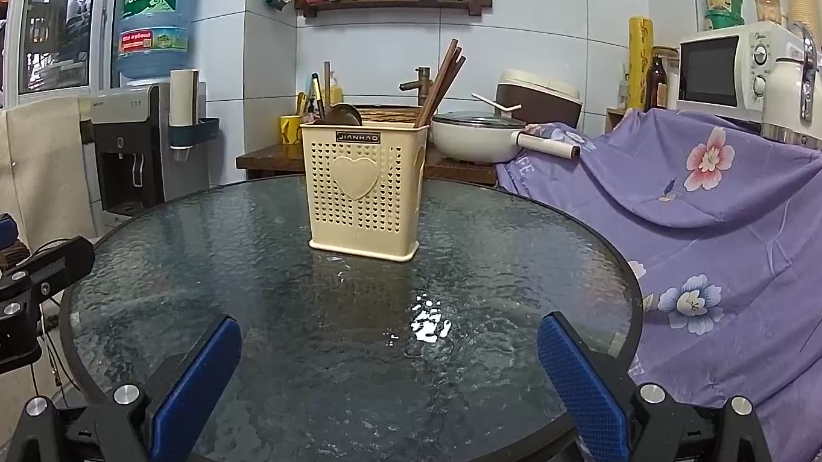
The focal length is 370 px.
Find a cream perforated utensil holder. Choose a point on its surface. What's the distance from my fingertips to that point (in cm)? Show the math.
Where the fingertips would meet: pixel (389, 310), depth ~ 12.9 cm
Cream perforated utensil holder: pixel (365, 171), depth ~ 41.4 cm
Forward = object depth - fingertip depth = 41.4 - 12.9 = 28.5 cm
Right of the fingertips ~ -2.5 cm
Down from the fingertips ~ -7.7 cm
Distance = sqrt(forward**2 + right**2 + down**2) = sqrt(28.5**2 + (-2.5)**2 + (-7.7)**2) = 29.6 cm
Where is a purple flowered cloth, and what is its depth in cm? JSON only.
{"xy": [694, 185], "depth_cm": 61.8}
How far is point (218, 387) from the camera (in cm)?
8.6
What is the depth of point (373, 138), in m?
0.400
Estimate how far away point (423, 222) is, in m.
0.580
